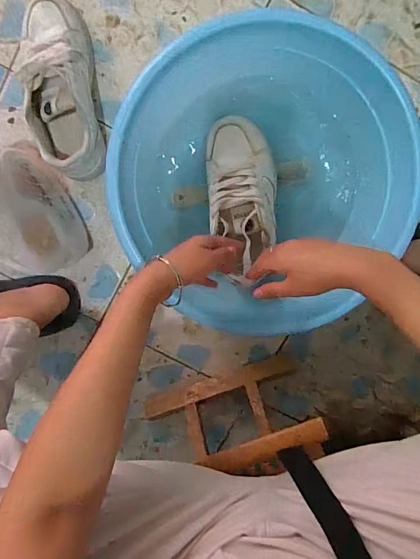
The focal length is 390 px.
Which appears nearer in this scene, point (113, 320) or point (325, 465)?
point (113, 320)

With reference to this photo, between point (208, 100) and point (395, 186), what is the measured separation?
0.988 feet

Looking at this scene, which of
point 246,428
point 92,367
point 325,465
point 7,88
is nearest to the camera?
point 92,367

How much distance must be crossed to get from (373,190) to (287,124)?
0.17 metres

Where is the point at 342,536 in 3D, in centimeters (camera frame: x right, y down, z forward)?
(12.0, 23.3, 35.8)

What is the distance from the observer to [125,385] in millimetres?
357

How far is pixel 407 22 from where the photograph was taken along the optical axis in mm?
586

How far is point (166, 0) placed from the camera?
570 millimetres

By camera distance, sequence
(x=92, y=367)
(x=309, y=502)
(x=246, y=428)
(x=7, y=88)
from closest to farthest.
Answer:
(x=92, y=367)
(x=309, y=502)
(x=7, y=88)
(x=246, y=428)

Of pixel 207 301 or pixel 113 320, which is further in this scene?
pixel 207 301

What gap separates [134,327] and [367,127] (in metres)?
0.42

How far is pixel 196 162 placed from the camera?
618mm

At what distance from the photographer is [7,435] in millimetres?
363

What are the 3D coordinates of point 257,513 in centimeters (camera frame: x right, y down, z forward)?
(4.7, 22.7, 38.4)

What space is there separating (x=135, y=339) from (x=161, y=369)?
0.34 meters

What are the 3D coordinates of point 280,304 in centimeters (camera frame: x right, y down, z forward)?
(10.5, 3.7, 57.5)

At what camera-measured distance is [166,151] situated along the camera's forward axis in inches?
22.54

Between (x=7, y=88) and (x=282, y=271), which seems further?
(x=7, y=88)

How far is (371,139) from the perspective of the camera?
21.03 inches

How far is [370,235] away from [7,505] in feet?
1.79

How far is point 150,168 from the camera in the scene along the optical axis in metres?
0.56

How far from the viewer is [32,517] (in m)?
0.27

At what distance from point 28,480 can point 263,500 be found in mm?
233
